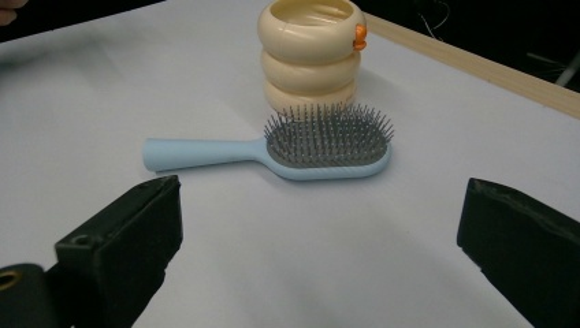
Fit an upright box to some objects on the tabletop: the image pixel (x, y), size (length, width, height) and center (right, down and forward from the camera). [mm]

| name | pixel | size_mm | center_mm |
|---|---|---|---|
| light blue hairbrush | [333, 141] | [235, 97, 25] | [-13, -22, 282] |

